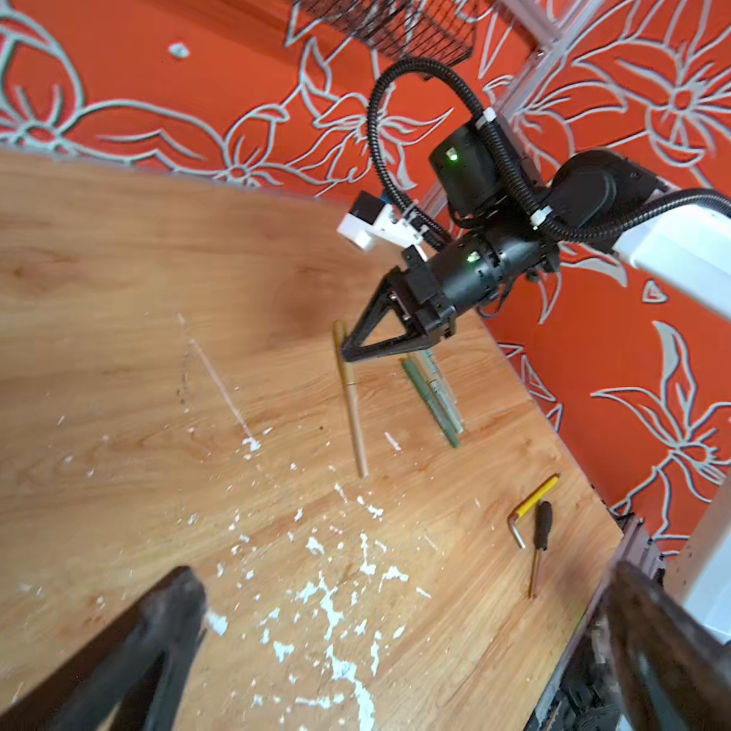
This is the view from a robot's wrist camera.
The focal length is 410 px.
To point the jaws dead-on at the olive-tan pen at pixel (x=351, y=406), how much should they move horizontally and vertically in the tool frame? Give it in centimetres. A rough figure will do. Left 5 cm, down 19 cm.
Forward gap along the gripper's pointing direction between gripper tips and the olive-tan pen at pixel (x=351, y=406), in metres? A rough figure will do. 0.35 m.
